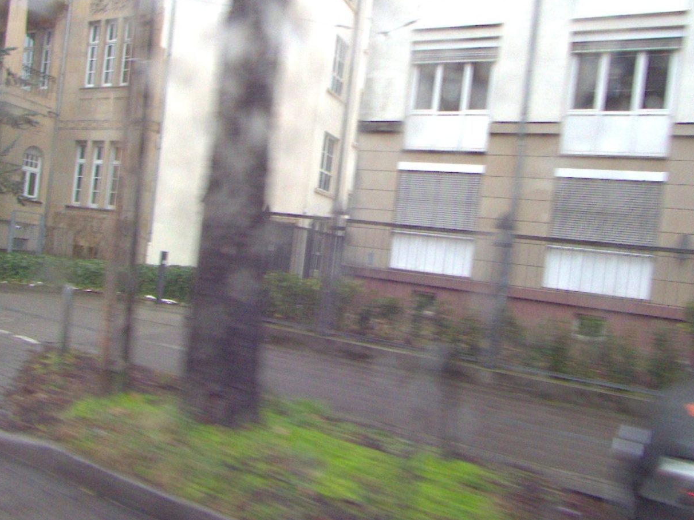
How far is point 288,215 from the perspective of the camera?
8961mm

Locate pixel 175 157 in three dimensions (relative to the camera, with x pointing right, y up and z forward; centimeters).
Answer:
(-587, 337, 1917)

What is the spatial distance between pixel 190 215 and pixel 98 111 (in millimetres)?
4545

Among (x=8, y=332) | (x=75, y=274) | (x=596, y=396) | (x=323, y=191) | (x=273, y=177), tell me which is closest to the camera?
(x=273, y=177)

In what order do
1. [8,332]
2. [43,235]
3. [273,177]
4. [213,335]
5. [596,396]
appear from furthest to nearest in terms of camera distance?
[43,235] → [8,332] → [596,396] → [273,177] → [213,335]

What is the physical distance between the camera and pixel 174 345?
7.91 m

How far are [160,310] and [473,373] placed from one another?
26.4ft

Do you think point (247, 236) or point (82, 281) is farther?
point (82, 281)

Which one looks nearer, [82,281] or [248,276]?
[248,276]

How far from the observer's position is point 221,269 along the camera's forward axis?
167 inches

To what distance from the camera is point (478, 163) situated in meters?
13.7

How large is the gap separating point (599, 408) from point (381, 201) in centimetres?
863

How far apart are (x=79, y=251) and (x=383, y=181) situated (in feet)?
32.2

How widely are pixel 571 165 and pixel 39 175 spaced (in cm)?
1735

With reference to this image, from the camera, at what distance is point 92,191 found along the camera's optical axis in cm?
1928

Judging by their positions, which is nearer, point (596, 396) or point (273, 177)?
point (273, 177)

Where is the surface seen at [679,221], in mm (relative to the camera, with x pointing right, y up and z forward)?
(6850, 752, 11895)

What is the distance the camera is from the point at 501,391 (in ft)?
24.0

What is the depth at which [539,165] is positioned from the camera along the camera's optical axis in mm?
13066

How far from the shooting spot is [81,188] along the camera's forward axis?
20689 mm

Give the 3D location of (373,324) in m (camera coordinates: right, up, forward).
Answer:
(0.41, -0.98, 8.87)

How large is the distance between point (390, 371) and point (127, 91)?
4.93 meters

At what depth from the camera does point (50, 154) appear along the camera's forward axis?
19.8m
